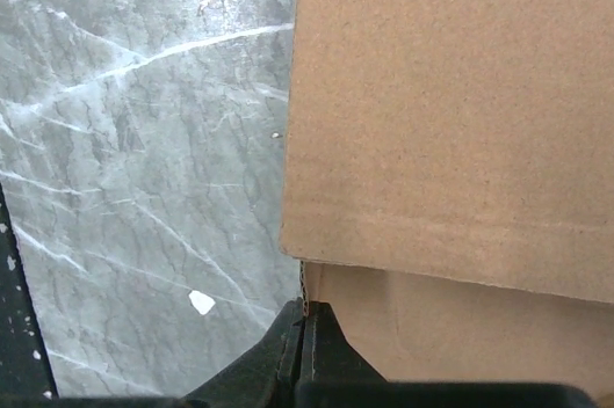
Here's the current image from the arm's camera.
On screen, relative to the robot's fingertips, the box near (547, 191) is higher.
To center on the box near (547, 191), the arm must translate right.
